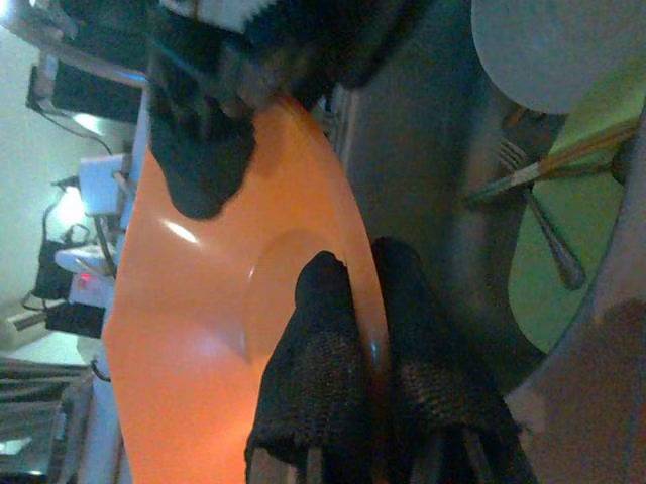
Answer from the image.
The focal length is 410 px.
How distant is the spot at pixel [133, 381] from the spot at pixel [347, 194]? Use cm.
Roughly 20.6 cm
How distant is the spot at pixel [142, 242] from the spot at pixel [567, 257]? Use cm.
Roughly 33.0 cm
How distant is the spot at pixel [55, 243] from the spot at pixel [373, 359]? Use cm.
Roughly 57.4 cm
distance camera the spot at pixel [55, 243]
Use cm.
Roughly 51.8 cm
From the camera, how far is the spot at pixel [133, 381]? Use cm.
Roughly 23.0 cm
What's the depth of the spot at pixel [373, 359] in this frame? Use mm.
Roughly 67 mm
